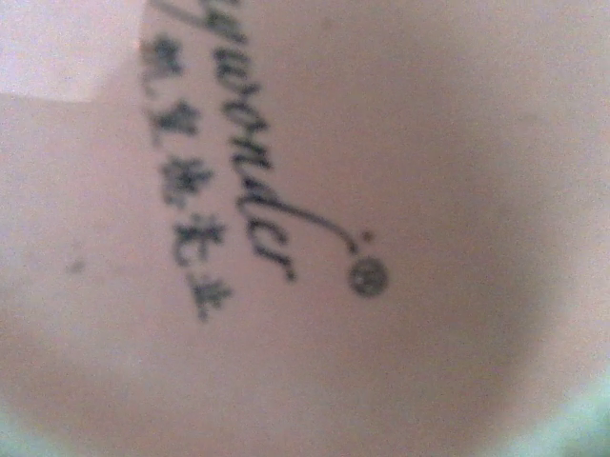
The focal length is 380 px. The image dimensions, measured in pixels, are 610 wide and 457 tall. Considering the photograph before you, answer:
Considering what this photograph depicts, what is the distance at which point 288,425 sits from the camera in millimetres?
36

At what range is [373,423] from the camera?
3.6cm

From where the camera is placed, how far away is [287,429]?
36mm

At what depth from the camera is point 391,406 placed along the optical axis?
0.118 ft

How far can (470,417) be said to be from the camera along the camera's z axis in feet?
0.119

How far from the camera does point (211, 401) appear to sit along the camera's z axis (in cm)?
3.6
